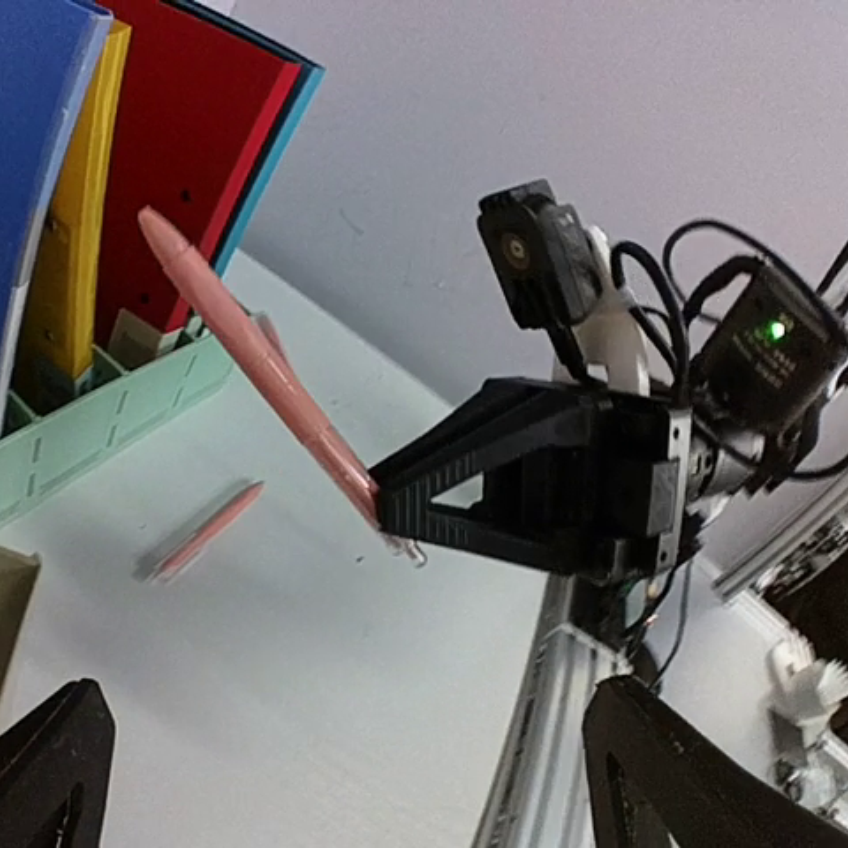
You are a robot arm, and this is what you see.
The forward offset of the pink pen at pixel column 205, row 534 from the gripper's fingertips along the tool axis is 29 centimetres.
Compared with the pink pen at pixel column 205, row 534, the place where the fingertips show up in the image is lower.
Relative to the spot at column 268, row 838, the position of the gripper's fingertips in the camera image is higher.
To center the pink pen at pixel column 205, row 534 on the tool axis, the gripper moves 11 centimetres left and 18 centimetres down.
